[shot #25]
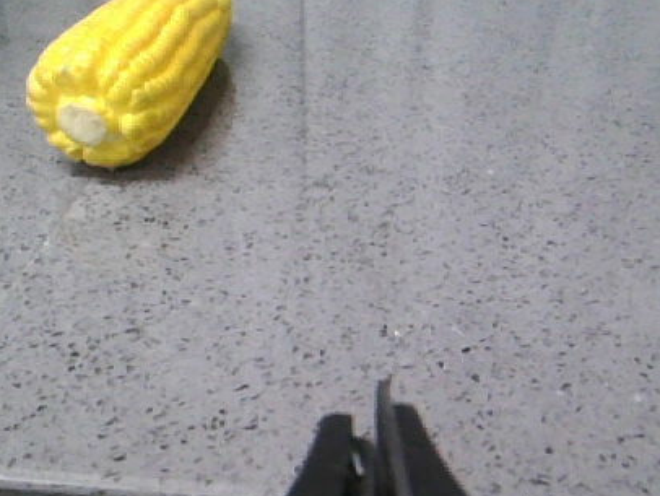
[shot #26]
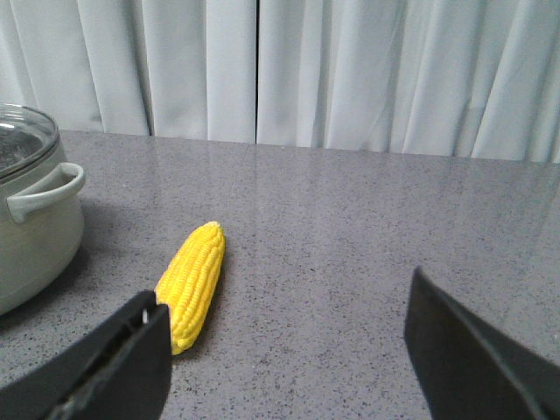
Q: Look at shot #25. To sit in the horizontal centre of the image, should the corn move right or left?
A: Right.
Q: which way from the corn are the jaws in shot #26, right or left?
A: Right.
